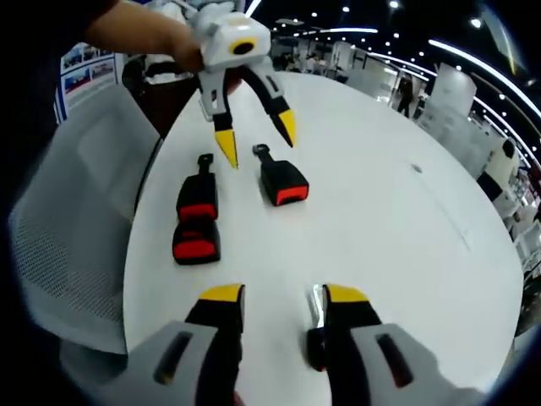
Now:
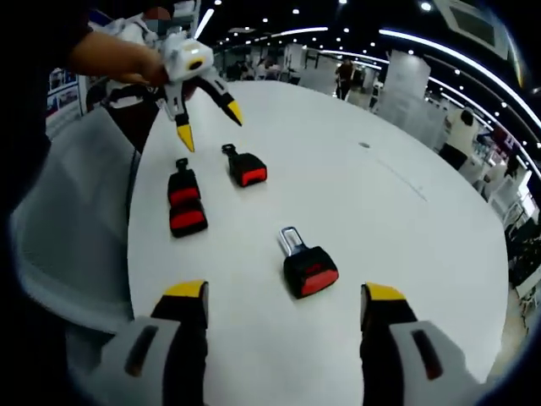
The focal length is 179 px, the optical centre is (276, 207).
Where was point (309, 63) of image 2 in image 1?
[357, 64]
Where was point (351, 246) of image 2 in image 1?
[387, 307]
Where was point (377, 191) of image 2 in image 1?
[426, 233]
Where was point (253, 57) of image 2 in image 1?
[300, 50]
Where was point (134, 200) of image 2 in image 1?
[144, 198]
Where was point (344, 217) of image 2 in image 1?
[388, 267]
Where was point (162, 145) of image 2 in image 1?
[186, 136]
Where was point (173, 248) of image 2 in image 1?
[177, 276]
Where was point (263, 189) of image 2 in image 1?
[299, 212]
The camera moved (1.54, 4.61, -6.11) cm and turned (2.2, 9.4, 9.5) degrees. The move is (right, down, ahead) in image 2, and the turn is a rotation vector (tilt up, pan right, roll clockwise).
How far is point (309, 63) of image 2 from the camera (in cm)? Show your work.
Match in image 1: (357, 64)
Lens distortion: too large to triangulate
Depth ≈ 386.8 cm
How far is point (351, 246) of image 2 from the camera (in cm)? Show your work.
Match in image 1: (387, 307)
Lens distortion: too large to triangulate
Depth ≈ 23.0 cm
